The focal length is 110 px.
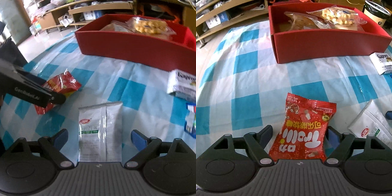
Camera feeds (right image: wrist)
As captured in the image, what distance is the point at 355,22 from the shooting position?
0.189m

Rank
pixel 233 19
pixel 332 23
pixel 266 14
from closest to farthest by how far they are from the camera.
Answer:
1. pixel 332 23
2. pixel 233 19
3. pixel 266 14

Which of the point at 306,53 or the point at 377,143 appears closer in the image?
the point at 377,143

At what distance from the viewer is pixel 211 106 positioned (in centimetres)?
17.5

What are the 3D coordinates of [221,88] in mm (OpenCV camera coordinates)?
(-142, -20, 189)

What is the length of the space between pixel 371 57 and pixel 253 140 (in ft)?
0.953

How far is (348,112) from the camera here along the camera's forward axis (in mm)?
168

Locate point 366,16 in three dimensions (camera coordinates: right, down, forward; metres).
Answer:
(0.210, -0.247, 0.218)

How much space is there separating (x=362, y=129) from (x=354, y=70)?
12.1 centimetres

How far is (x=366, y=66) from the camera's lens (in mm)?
210

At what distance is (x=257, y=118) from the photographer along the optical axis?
167 mm

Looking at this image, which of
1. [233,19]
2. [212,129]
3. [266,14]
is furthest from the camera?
[266,14]

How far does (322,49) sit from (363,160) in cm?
19.1

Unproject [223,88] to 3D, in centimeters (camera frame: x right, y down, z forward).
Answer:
(-13.7, -2.0, 19.0)

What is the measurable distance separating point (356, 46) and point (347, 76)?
74mm

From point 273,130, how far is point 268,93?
61mm

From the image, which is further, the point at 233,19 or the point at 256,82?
the point at 233,19

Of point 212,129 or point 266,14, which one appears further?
point 266,14

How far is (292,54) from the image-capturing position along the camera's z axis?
193mm

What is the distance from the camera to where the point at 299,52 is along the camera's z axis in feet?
0.624

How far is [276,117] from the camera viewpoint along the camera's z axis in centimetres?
16.8

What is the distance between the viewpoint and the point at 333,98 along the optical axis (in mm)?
178

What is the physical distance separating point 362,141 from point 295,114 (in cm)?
9.1
